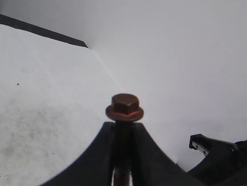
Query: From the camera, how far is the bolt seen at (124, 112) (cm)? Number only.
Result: 10.0
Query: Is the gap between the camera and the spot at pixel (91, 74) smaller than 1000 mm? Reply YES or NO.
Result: YES
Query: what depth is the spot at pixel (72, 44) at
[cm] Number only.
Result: 80.7
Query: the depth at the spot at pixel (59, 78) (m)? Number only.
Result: 0.566
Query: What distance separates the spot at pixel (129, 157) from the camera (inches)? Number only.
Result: 4.4
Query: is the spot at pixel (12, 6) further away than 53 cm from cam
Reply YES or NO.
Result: YES
